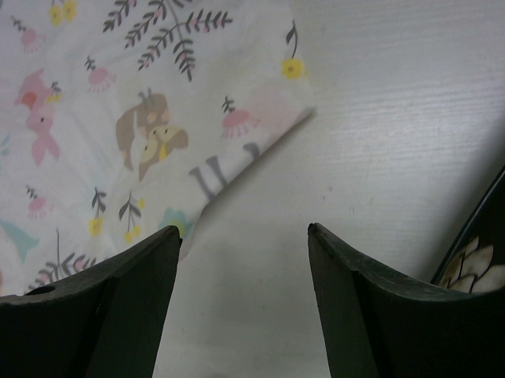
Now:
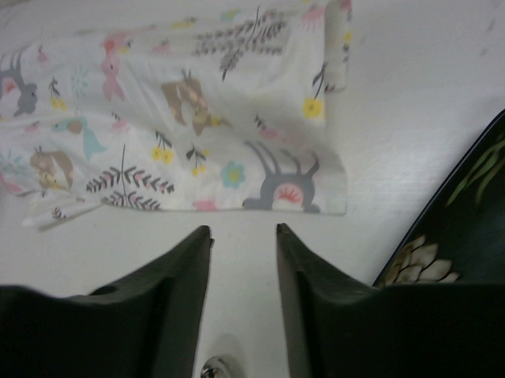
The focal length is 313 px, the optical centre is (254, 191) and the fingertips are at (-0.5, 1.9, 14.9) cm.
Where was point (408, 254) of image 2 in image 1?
[459, 265]
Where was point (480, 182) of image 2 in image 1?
out of view
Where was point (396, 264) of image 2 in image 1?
[445, 280]
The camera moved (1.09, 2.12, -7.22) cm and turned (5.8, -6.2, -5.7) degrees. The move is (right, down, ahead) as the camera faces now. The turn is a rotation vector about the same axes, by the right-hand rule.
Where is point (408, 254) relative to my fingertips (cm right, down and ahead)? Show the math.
In image 1: (459, 265)
Lens distortion: small
With the camera's turn undone = (459, 265) rotated by (-5.8, 6.2, 5.7) degrees = (508, 332)
Parallax in x = 508 - 408 = 100 px
Pixels from centre = 508 - 254 = 254 px
Depth = (focal length * move right - pixels from centre * move ahead) / parallax = (313 * 1.09 - 254 * (-7.22)) / 100 = (341.17 - (-1833.88)) / 100 = 2175.05 / 100 = 21.8 cm
Right of the camera: about 10.8 cm
Down from the camera: about 4.5 cm
From the fingertips = (right, down, depth) - fingertips = (10.8, 4.5, 21.8) - (-0.5, 1.9, 14.9) = (11.3, 2.6, 6.9) cm
Between the fingers? no
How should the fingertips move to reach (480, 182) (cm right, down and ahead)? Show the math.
In image 1: out of view, so can't triangulate
Estimated depth: about 20.9 cm
Right of the camera: about 15.4 cm
Down from the camera: about -0.6 cm
From the fingertips = (right, down, depth) - fingertips = (15.4, -0.6, 20.9) - (-0.5, 1.9, 14.9) = (15.9, -2.5, 6.0) cm
Between the fingers? no
